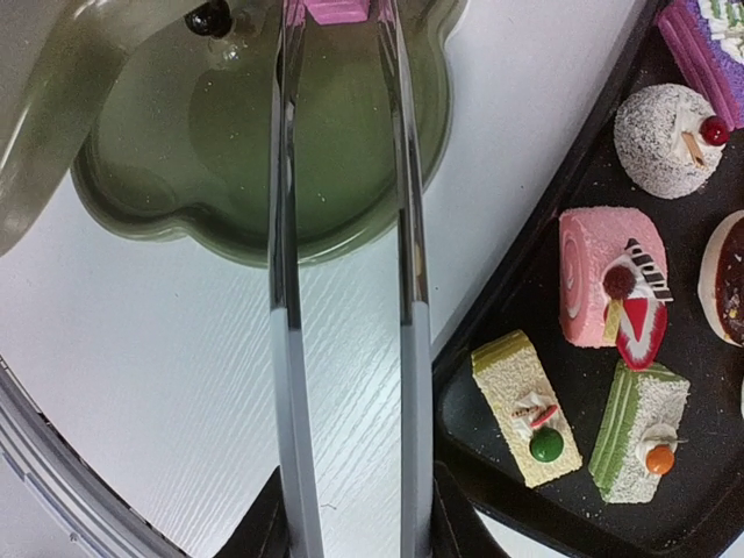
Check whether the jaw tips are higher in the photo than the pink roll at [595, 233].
No.
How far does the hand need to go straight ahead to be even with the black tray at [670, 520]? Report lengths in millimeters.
19 millimeters.
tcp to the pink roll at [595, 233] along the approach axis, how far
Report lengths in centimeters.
6.4 centimeters.
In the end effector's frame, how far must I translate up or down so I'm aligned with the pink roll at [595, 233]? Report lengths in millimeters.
Up 46 millimeters.
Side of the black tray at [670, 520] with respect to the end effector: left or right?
Right.
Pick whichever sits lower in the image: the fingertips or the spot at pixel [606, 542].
The spot at pixel [606, 542].
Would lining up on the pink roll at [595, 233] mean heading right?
Yes.
